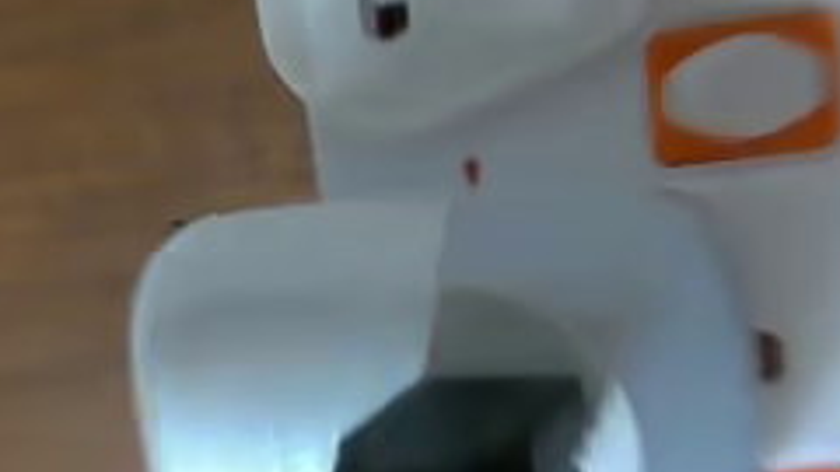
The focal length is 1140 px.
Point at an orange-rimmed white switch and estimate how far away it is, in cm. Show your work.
Pixel: (743, 75)
Edges: (651, 99), (839, 77)
Apparent span = sqrt((839 - 651)^2 + (99 - 77)^2) = 189 px
True span: about 2.1 cm
Depth = focal length * true span / apparent span = 1140 * 2.1 / 189 = 12.7 cm
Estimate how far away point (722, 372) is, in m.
0.109
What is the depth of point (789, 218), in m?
0.131
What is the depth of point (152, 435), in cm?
13.0
